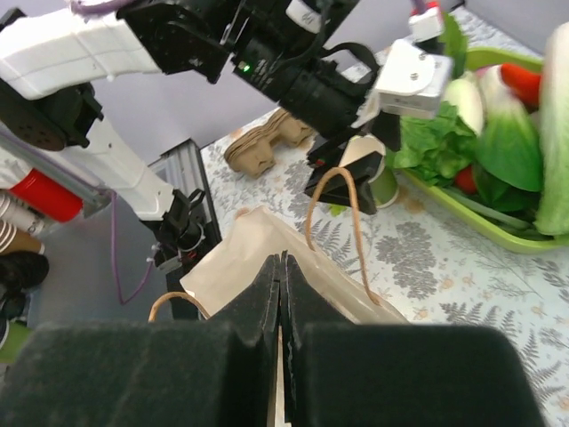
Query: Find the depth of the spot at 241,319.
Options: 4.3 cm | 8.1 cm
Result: 8.1 cm
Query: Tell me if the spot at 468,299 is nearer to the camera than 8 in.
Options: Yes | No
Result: No
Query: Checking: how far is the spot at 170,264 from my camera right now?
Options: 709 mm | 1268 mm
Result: 709 mm
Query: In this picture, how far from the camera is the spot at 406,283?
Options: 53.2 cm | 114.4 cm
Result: 53.2 cm
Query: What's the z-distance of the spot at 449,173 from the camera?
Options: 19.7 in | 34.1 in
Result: 19.7 in
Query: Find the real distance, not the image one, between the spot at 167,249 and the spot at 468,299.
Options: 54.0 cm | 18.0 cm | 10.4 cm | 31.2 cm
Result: 54.0 cm
